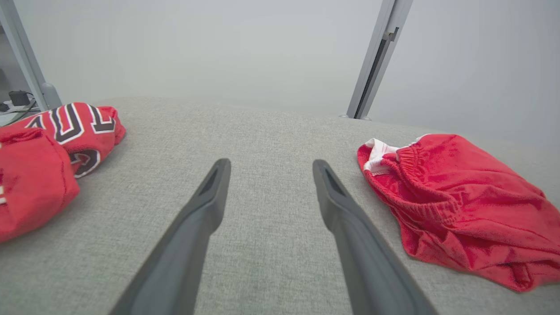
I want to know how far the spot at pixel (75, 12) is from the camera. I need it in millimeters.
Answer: Depth: 526 millimeters.
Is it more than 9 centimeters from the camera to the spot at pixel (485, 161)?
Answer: yes
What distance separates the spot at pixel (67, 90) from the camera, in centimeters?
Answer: Roughly 66.9 centimeters from the viewpoint.
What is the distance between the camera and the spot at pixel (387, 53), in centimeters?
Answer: The depth is 59.1 centimeters.
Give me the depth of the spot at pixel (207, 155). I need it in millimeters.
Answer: 250 millimeters, roughly.
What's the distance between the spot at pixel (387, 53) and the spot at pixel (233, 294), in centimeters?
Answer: Roughly 67.4 centimeters in a straight line.
